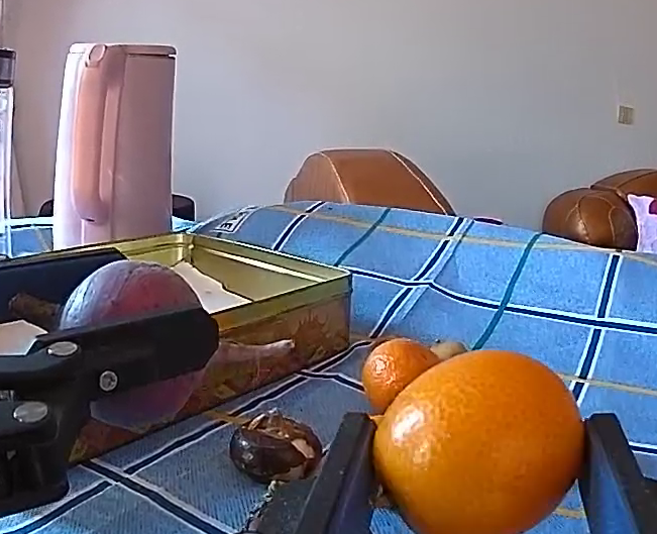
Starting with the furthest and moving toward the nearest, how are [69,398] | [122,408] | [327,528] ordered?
[122,408], [69,398], [327,528]

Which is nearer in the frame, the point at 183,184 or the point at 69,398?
the point at 69,398

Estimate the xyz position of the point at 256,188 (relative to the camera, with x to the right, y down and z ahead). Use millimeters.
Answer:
(-322, -342, 2716)

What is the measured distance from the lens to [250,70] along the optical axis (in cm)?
259.4

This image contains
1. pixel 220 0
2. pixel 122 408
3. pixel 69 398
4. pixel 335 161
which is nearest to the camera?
pixel 69 398

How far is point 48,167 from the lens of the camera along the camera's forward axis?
2597mm

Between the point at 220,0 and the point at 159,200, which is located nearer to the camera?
the point at 159,200

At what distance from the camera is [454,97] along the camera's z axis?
270.0 centimetres

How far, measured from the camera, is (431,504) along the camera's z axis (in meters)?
0.098

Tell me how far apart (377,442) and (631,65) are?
3179 mm

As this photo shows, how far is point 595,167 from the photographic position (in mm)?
2812

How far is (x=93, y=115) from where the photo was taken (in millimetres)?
527

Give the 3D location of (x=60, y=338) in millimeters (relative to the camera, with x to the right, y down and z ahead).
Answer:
(-65, 16, 138)

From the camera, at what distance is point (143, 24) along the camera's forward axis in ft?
8.201

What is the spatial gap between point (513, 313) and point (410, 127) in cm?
236.0

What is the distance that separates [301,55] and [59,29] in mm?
1126

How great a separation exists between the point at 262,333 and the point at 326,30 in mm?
2460

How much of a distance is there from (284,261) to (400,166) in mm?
1224

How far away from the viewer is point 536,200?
2.827 meters

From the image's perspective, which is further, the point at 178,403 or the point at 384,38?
the point at 384,38

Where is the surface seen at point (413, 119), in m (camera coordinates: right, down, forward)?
(0.366, -0.659, 2.706)

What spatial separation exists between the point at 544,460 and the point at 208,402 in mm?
261

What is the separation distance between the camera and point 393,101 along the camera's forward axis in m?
2.683
